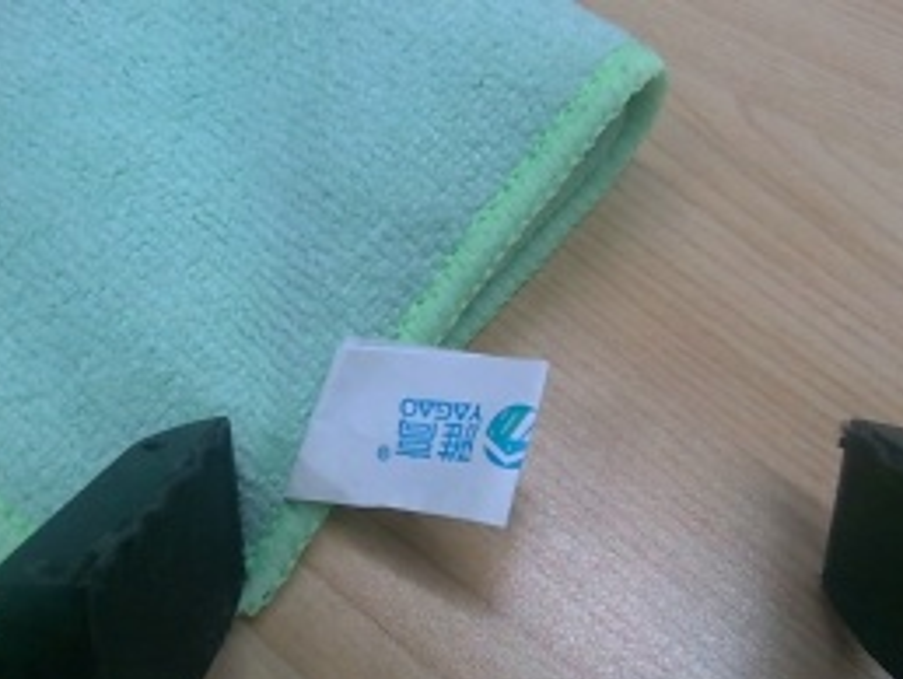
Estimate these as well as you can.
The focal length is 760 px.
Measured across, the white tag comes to 2.7 cm.
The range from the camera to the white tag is 8.9 cm.
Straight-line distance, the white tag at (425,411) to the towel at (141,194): 5.2 cm.
